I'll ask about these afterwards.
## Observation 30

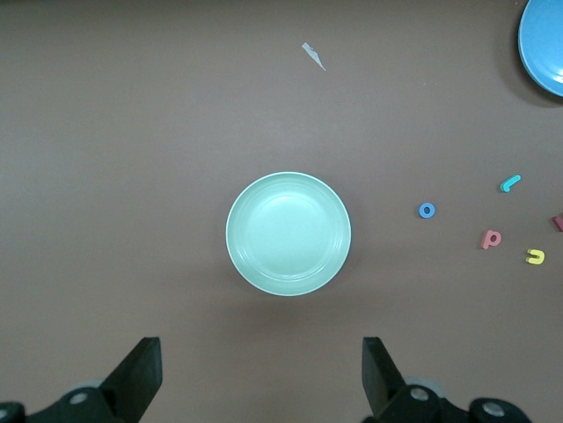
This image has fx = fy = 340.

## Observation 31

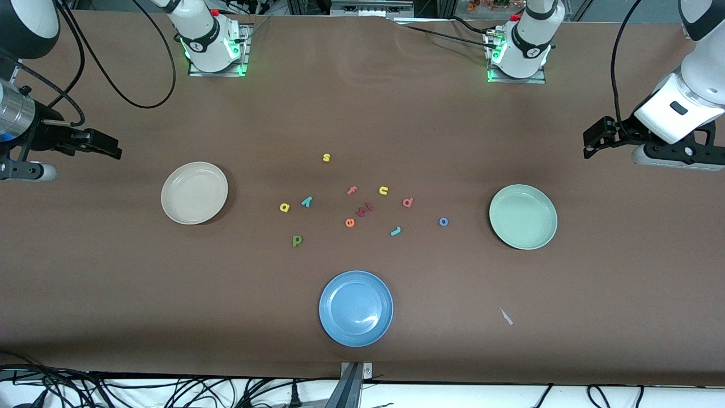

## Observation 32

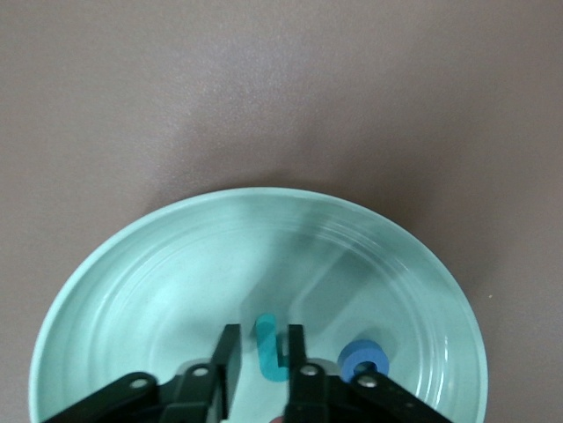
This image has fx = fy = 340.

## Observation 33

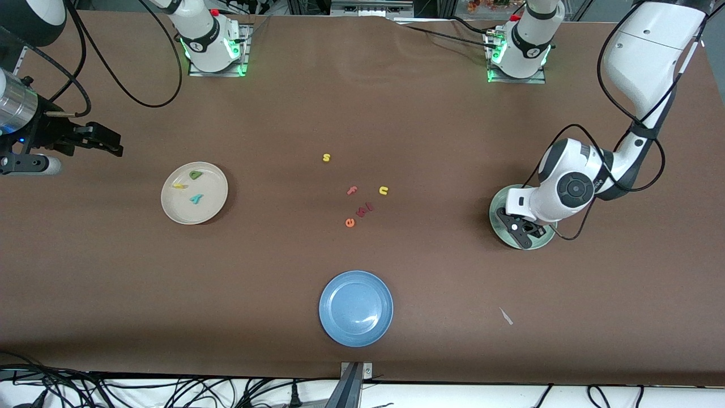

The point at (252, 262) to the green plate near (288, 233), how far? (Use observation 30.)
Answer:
7.6 cm
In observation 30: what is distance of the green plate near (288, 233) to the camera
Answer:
56.0 cm
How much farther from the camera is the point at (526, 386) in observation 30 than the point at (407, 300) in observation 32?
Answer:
42.4 cm
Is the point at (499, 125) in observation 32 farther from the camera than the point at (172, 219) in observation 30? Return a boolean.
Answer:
false
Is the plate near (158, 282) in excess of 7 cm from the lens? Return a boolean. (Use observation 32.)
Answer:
true
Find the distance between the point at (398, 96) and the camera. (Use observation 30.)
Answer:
54.3 cm
